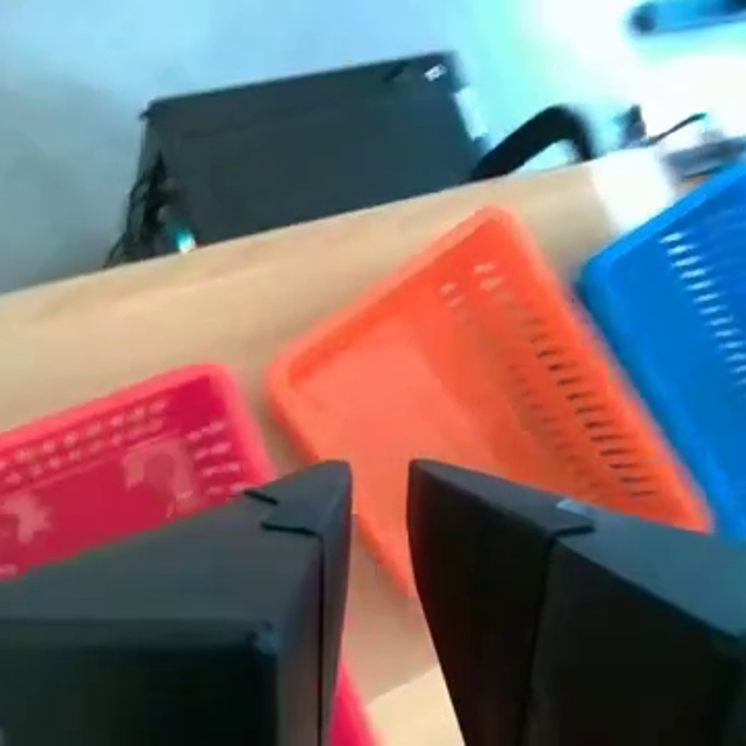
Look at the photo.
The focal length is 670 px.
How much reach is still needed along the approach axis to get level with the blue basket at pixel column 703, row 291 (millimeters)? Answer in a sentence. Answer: Along where the gripper points, the separation between its tips and the blue basket at pixel column 703, row 291 is 235 mm.
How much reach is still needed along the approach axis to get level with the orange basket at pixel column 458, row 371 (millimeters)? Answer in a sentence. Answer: Along where the gripper points, the separation between its tips and the orange basket at pixel column 458, row 371 is 175 mm.
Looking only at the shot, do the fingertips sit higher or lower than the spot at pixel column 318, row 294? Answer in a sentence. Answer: In the shot, the fingertips appear lower than the spot at pixel column 318, row 294.
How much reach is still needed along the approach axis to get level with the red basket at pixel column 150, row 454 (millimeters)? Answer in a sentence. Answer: Along where the gripper points, the separation between its tips and the red basket at pixel column 150, row 454 is 122 mm.
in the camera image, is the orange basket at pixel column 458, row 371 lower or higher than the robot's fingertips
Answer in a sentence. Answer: In the camera image, the orange basket at pixel column 458, row 371 appears higher than the robot's fingertips.
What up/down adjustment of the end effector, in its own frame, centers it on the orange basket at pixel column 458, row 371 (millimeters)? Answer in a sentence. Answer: In the gripper's frame, the vertical correction needed to align with the orange basket at pixel column 458, row 371 is 39 mm down.
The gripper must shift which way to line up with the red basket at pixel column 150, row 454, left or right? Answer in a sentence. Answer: The red basket at pixel column 150, row 454 is positioned to the gripper's left.
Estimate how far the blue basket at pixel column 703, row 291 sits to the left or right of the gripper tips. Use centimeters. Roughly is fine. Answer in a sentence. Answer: The left/right gap between the gripper fingers and the blue basket at pixel column 703, row 291 measures 18 cm to the right.
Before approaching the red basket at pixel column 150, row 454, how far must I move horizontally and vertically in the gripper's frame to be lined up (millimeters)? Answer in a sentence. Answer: Aligning the claw with the red basket at pixel column 150, row 454 in the tool frame takes 70 mm to the left and 53 mm down.
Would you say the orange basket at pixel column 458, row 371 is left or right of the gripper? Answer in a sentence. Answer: Horizontally, the orange basket at pixel column 458, row 371 is offset from the gripper to the right.
